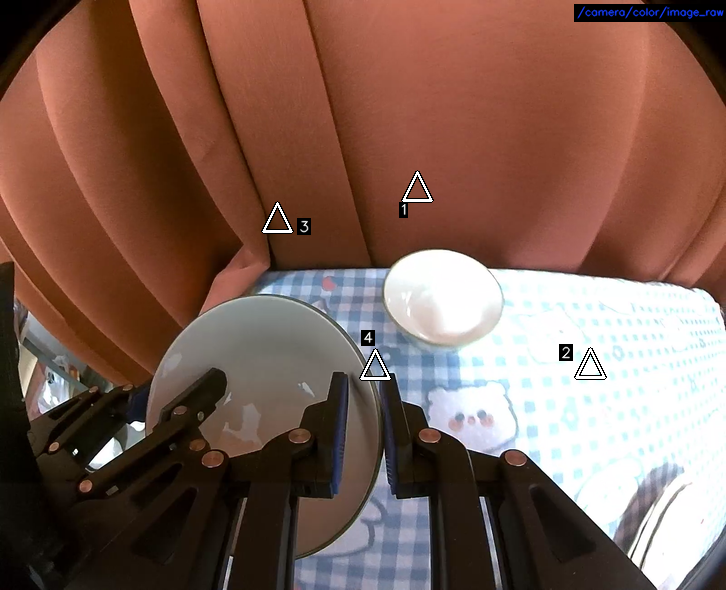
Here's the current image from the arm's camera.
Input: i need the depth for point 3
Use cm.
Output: Roughly 29.7 cm.
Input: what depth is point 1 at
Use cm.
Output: Roughly 27.5 cm.
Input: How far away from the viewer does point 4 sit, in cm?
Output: Roughly 30.3 cm.
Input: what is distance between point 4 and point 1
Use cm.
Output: Roughly 19.9 cm.
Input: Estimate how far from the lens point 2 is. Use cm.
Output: Roughly 26.4 cm.
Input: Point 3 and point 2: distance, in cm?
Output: Roughly 42.8 cm.
